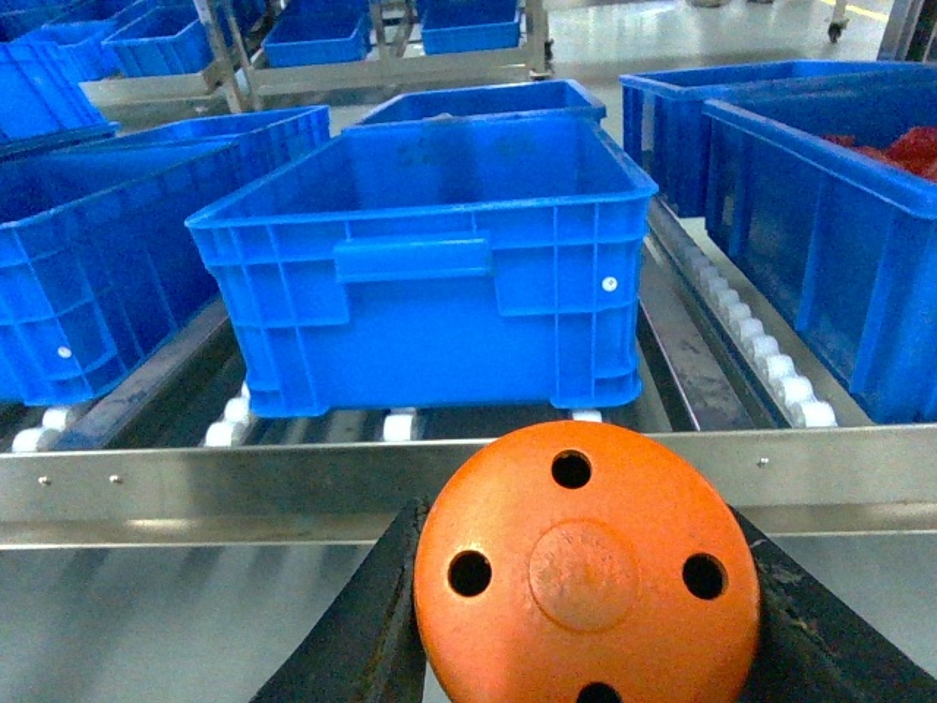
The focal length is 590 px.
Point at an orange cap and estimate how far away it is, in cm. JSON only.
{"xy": [587, 570], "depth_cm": 6.9}
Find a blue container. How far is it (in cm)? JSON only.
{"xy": [450, 262], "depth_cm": 38.5}
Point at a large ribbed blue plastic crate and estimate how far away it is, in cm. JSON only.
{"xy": [665, 132], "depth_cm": 86.9}
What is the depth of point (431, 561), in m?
0.075
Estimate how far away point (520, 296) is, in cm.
41.1
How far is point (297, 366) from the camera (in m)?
0.452
